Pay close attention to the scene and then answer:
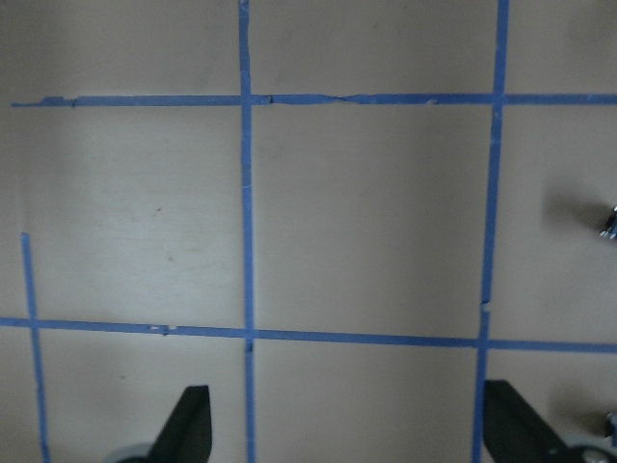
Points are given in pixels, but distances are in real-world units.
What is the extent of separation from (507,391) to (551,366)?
38.1cm

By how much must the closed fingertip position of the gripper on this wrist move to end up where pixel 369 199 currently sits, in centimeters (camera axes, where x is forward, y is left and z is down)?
(28.8, -4.7, -9.0)

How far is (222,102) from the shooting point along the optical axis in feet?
1.471

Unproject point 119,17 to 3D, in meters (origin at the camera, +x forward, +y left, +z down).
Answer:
(0.446, 0.191, -0.213)

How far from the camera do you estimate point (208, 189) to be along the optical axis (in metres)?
0.463

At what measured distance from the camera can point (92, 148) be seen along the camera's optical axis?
0.469m

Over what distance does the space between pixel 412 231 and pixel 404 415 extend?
19.8 cm

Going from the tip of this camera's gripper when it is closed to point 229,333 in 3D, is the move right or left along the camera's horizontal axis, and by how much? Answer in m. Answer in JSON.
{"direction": "left", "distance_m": 0.099}

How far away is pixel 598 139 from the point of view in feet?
1.369

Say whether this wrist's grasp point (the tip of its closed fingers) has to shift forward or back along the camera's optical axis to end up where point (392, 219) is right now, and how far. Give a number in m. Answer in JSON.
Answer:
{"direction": "forward", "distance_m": 0.288}

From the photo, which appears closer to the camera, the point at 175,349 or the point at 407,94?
the point at 407,94

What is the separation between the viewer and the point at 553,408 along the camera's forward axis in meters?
0.461

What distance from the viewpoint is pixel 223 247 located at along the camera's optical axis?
0.471 meters

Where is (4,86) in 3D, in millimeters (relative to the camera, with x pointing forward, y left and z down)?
(469, 322, -153)

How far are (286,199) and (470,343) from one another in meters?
0.240

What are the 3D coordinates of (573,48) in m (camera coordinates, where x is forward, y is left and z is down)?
(0.407, -0.240, -0.167)

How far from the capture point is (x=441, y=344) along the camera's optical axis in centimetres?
46.3

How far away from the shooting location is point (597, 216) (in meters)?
0.428

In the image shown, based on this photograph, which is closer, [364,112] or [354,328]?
[364,112]

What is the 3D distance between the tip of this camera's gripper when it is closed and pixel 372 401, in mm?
347

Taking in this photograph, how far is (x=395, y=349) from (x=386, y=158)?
0.197 m

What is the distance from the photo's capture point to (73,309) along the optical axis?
49.9 centimetres

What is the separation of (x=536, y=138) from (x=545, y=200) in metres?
0.060

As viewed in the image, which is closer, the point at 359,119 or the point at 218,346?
the point at 359,119

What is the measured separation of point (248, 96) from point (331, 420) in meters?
0.352
